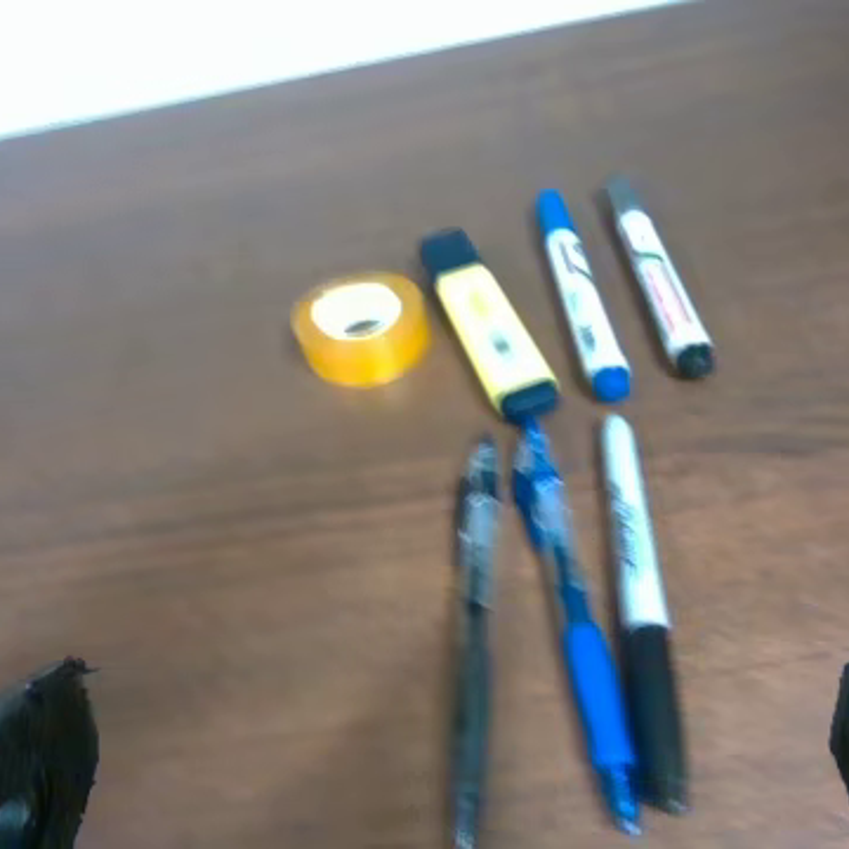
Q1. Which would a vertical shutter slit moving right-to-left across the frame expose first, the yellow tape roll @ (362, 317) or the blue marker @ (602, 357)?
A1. the blue marker

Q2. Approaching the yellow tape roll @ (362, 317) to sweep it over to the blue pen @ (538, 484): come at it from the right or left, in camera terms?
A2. left

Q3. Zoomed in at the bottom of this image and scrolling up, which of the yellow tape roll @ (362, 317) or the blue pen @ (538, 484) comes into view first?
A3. the blue pen

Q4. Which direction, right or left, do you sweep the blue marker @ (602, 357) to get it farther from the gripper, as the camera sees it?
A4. right

